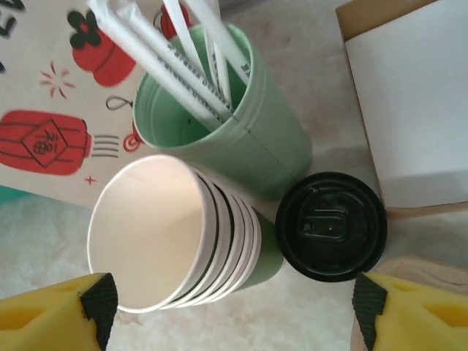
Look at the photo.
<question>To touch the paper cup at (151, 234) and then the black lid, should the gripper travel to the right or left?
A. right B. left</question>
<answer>A</answer>
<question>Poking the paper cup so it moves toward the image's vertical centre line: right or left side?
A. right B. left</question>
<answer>B</answer>
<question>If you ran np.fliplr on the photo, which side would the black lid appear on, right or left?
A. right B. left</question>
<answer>B</answer>
